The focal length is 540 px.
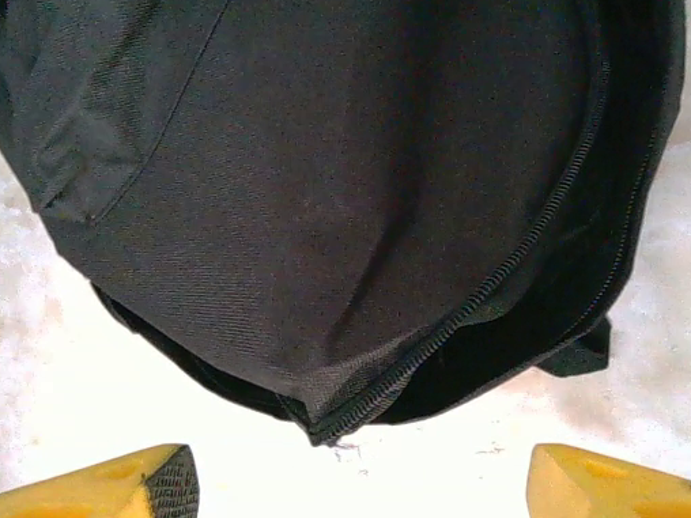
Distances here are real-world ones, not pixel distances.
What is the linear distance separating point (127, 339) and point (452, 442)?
0.259 m

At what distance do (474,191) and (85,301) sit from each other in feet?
1.203

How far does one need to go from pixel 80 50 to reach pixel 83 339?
10.77 inches

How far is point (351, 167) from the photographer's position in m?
0.183

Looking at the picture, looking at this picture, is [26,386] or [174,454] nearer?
[174,454]

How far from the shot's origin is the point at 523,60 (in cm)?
18.0

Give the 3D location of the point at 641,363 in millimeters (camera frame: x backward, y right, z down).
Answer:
(-251, 142, 50)

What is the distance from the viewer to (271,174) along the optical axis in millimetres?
197

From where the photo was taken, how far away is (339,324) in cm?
18.0

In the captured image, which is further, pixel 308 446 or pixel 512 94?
pixel 308 446

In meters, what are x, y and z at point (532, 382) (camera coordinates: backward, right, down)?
(-0.274, 0.097, 0.064)

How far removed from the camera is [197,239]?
0.210 m

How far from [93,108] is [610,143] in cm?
20.6

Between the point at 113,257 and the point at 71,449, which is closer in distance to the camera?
the point at 113,257

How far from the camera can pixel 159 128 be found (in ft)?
0.735

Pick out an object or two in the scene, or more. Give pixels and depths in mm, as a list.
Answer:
- student bag [331,166]: 186 mm

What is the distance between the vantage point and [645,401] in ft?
0.818

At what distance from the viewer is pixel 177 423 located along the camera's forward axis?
0.383 metres
